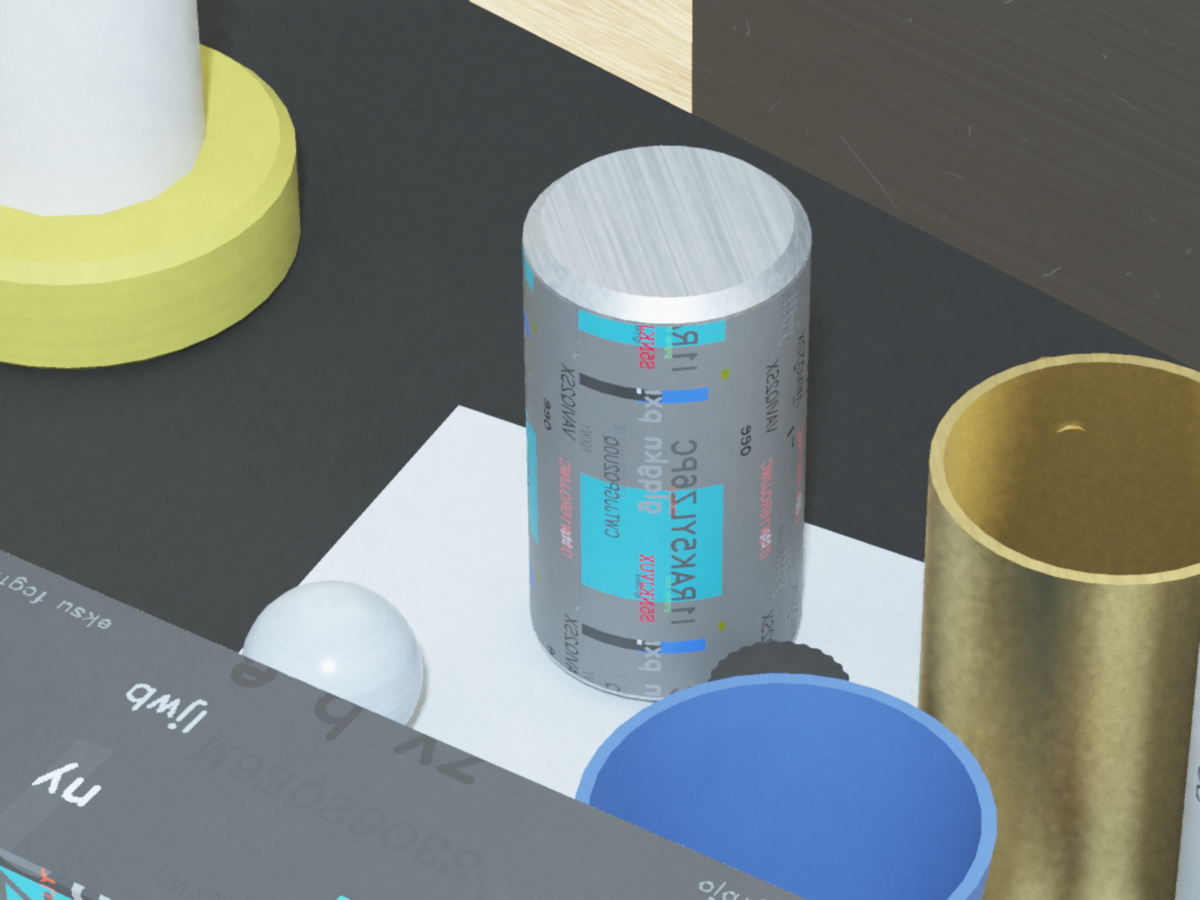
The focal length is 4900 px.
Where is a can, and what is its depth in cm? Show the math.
Location: (664, 415)
Edge pixels: (526, 423), (806, 423)
Size in pixels = 806 - 526 = 280 px
Real size ≈ 6.5 cm
Depth = focal length · real size / size in pixels = 4900 · 6.5 / 280 = 113.8 cm
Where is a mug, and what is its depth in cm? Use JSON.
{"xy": [1067, 643], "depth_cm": 104.3}
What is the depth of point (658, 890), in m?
0.72
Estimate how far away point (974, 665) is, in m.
1.06
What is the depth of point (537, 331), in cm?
111.9
